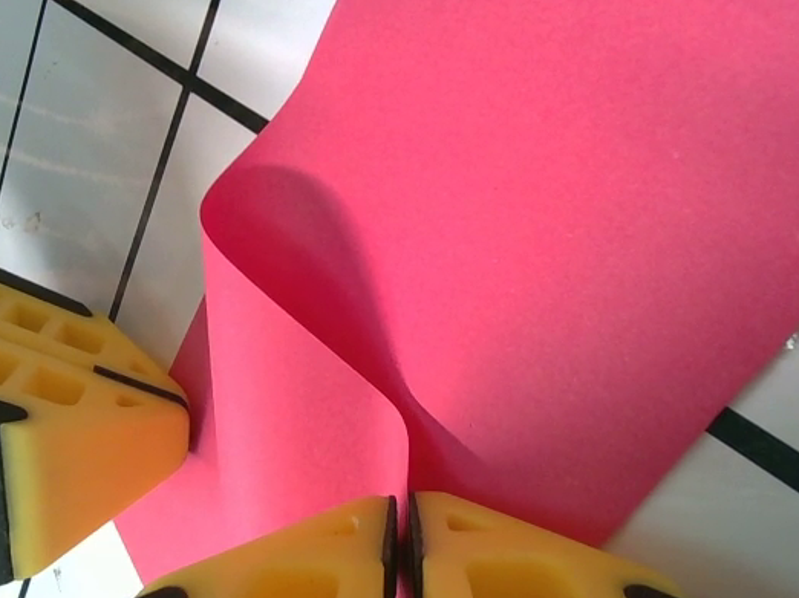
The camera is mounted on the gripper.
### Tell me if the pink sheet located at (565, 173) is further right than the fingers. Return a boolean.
true

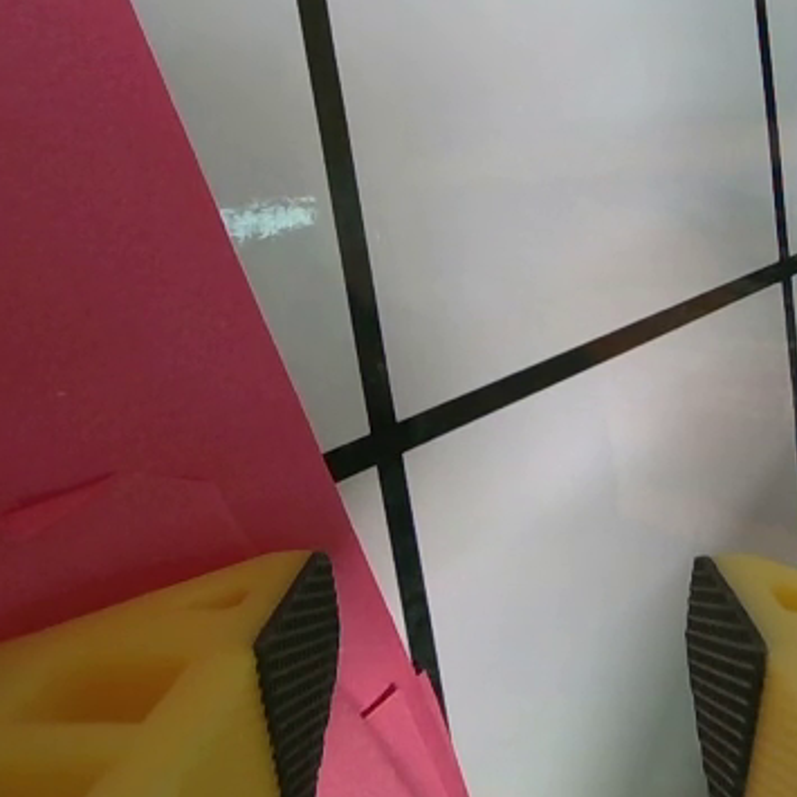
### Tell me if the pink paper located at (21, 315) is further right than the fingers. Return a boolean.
false

